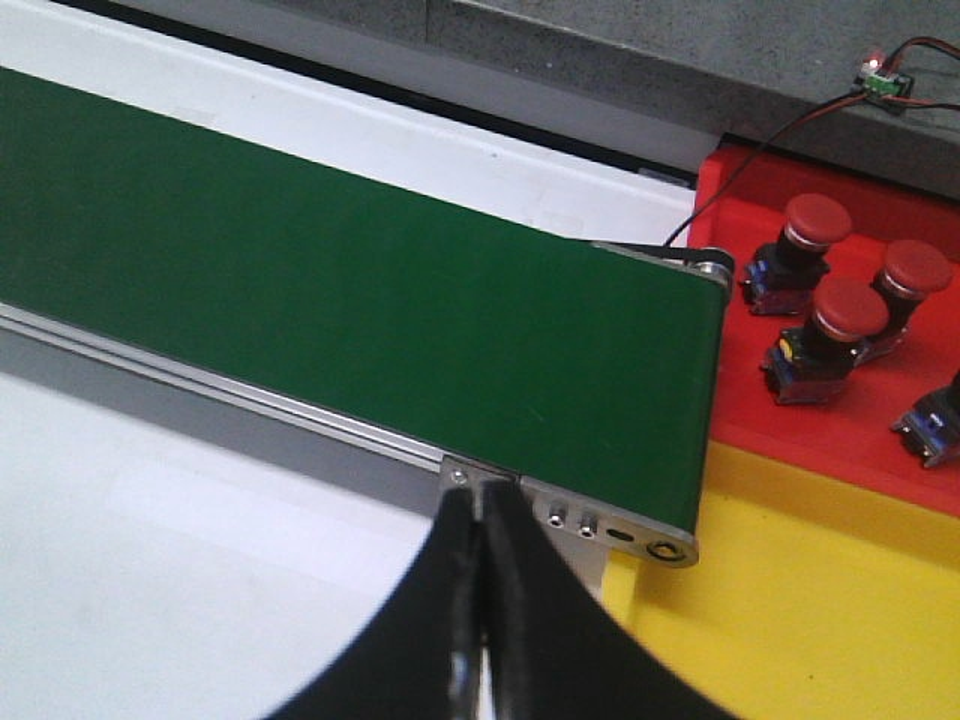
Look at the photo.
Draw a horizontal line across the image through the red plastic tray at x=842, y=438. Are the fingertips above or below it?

below

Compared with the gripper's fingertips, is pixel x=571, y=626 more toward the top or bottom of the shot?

bottom

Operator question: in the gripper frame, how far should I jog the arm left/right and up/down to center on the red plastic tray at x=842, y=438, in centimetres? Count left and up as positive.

[-20.4, -12.9]

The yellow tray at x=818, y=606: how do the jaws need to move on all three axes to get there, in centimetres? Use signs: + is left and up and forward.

[-16.3, -17.8, +19.9]

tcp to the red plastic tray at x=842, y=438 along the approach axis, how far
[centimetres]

28.2

